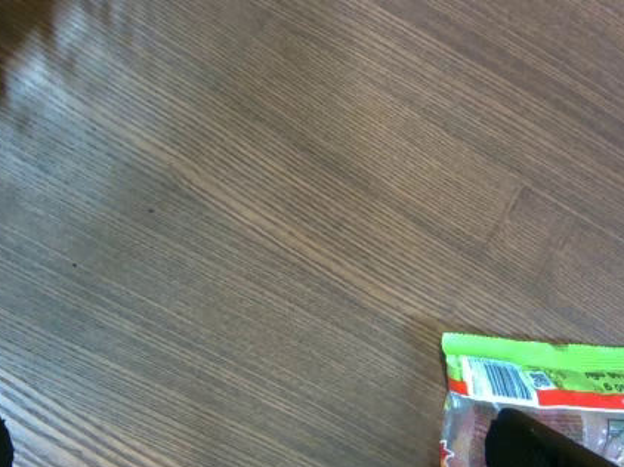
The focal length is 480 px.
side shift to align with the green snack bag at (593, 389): Right 0.190 m
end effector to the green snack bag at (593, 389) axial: 0.137 m
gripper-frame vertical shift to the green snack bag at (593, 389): Down 0.104 m
